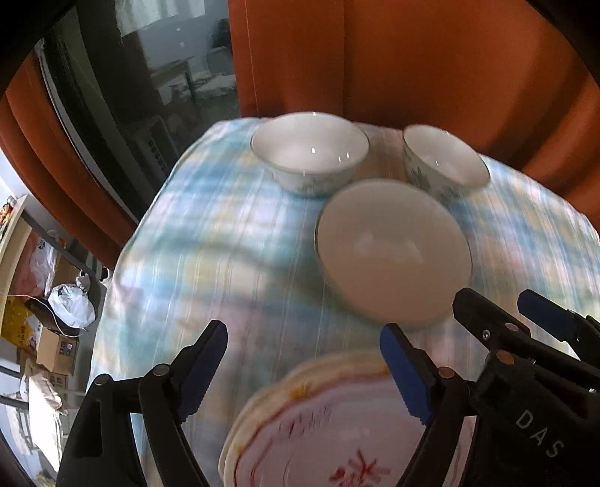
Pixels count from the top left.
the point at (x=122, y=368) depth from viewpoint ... 6.6 inches
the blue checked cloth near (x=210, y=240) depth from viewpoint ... 9.5 inches
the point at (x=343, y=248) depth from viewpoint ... 7.3 inches
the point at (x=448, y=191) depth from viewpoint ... 8.4 inches
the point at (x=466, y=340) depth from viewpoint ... 7.3 inches
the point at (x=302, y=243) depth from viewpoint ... 9.4 inches
